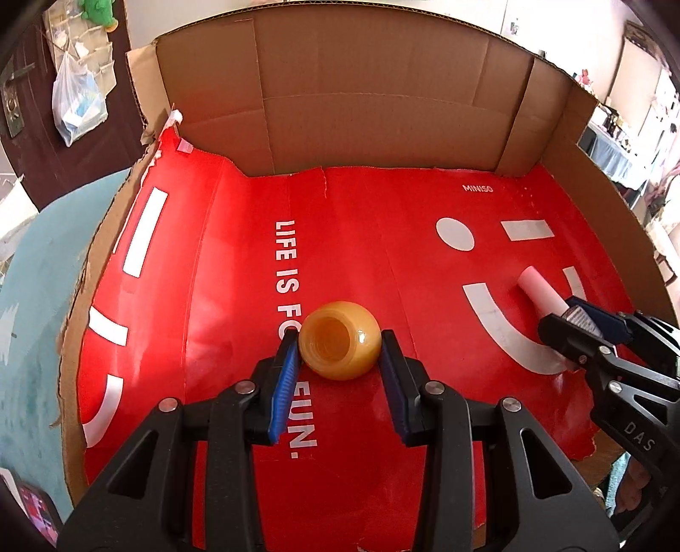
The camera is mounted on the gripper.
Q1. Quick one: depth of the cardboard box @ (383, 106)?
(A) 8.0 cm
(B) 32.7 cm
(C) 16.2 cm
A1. (C) 16.2 cm

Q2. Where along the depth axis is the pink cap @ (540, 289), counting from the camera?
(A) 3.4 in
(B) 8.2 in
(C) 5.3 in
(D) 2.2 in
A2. (C) 5.3 in

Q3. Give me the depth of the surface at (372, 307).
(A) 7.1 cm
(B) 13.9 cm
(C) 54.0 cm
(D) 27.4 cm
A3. (B) 13.9 cm

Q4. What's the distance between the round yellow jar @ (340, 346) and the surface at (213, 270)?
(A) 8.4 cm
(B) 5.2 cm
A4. (A) 8.4 cm

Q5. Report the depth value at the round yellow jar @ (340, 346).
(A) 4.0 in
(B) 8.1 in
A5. (A) 4.0 in

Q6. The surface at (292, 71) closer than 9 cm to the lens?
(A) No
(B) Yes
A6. (A) No

